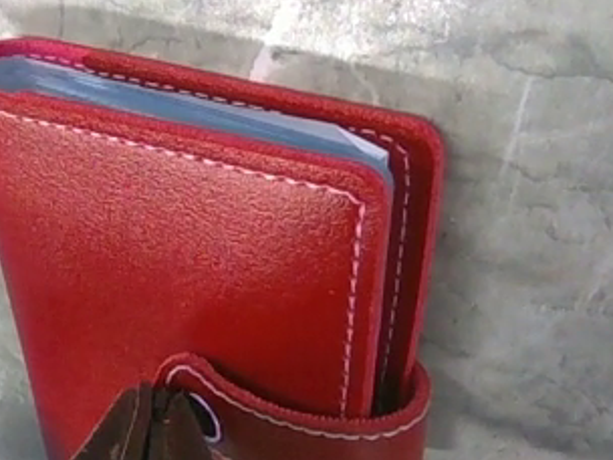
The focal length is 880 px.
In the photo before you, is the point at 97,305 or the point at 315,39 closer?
the point at 315,39

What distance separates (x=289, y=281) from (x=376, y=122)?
2.4 centimetres

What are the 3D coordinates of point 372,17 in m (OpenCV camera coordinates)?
(0.008, -0.027, 0.115)

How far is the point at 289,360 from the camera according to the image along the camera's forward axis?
13.1cm

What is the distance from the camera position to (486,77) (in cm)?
11.2

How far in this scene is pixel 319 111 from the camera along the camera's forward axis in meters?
0.122

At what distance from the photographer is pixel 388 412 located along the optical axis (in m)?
0.137

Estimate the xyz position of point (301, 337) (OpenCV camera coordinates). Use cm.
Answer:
(-0.1, 1.6, 12.8)

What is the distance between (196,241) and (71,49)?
0.129 ft

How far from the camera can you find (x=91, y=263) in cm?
13.9

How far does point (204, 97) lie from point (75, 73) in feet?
0.077

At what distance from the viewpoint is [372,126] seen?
0.393ft

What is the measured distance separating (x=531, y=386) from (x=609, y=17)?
0.185ft

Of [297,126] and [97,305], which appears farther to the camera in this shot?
[97,305]

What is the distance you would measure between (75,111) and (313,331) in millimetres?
47

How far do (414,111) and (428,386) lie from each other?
0.041 m

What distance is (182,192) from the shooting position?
12.2cm

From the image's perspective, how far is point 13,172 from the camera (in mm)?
135

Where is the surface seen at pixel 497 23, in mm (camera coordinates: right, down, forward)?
(22, -24, 109)

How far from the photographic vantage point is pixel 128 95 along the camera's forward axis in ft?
0.426
